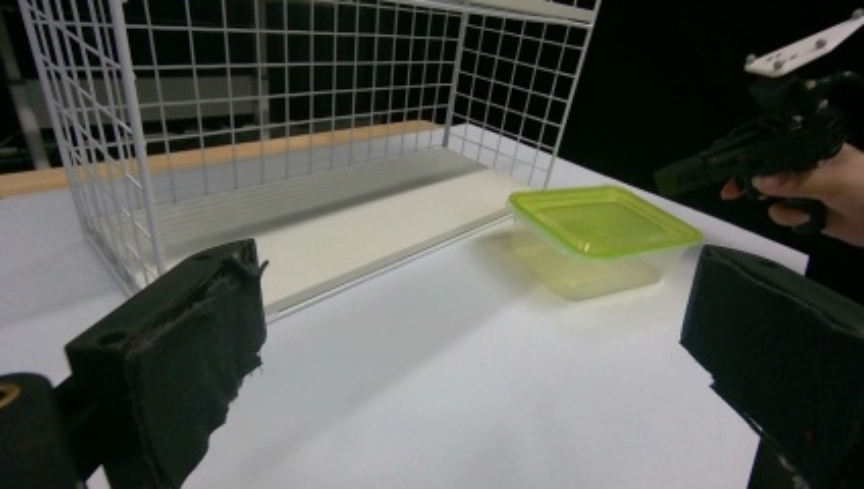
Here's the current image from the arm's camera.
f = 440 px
### Roughly how long would you say the box at (x=598, y=241) is? No need to be exact.
0.15 meters

